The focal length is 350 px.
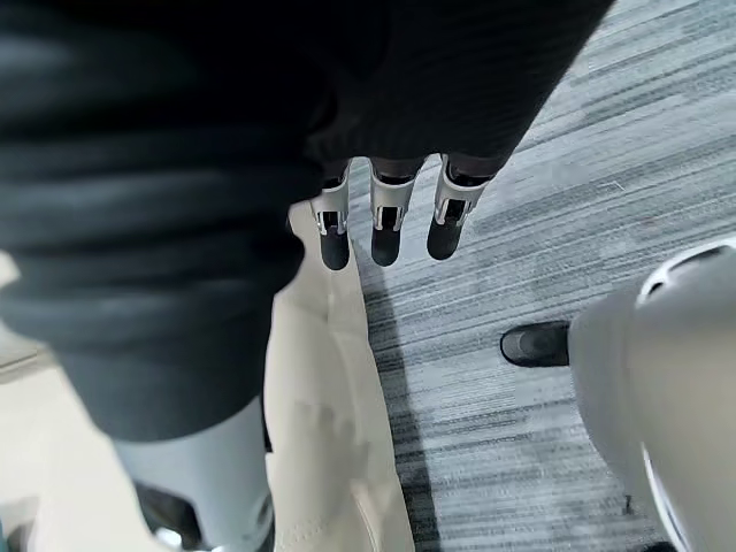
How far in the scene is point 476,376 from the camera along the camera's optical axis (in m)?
0.554

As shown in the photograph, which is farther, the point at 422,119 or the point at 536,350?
the point at 536,350

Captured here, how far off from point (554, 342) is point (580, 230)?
7.05 inches

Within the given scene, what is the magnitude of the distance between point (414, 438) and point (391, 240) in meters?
0.484

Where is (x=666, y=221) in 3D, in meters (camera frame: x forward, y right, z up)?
(0.499, 0.448, 0.101)

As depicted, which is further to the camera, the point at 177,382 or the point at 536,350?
the point at 536,350

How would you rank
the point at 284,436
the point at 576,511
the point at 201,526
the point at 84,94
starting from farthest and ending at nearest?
the point at 576,511, the point at 284,436, the point at 201,526, the point at 84,94

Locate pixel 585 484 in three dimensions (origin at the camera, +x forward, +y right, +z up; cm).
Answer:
(48.3, 31.9, -27.1)

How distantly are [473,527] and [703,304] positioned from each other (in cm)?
48.5

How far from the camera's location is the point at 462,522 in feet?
1.730

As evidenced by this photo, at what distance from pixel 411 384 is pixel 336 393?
25.4 cm

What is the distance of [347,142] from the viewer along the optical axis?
0.070 metres

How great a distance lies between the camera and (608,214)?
527mm

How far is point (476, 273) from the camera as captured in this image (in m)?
0.584

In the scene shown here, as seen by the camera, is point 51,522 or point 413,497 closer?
point 51,522

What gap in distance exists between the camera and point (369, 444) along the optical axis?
1.335ft

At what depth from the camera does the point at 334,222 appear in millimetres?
149

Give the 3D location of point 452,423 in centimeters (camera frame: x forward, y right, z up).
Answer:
(55.5, 15.1, -21.3)

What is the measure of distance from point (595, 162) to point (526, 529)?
0.567 m

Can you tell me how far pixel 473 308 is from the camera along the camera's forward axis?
1.885 ft

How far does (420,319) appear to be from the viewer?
0.605m

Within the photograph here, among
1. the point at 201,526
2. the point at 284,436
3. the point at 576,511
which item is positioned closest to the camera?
the point at 201,526

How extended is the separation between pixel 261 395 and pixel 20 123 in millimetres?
51
